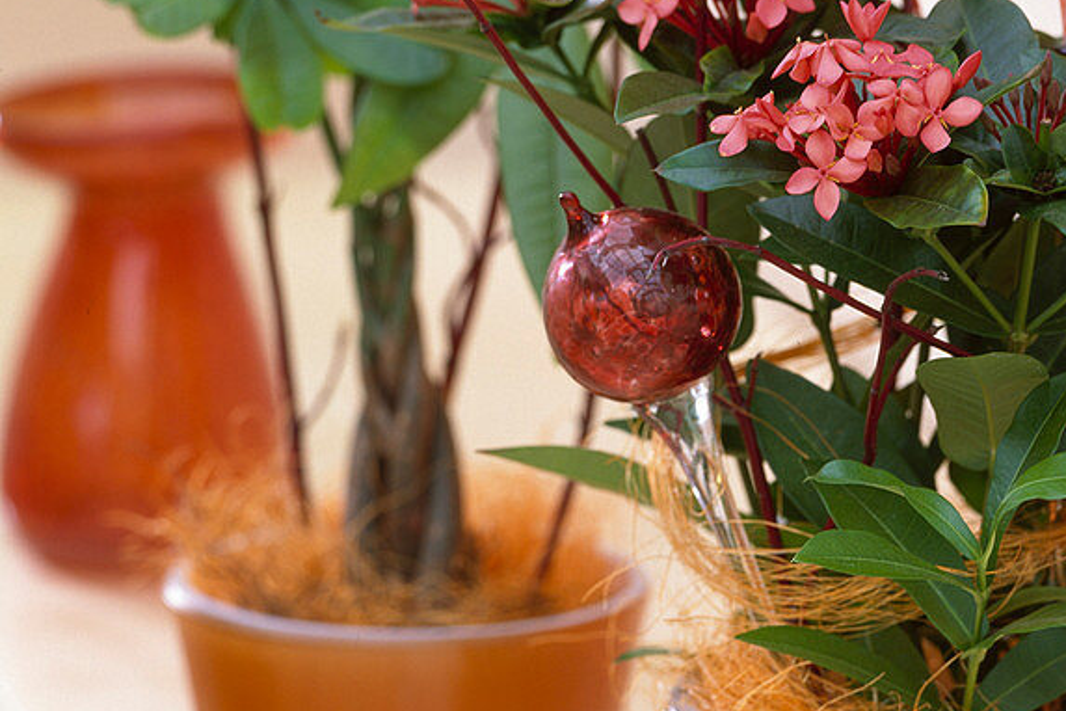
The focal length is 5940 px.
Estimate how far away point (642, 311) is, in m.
1.298
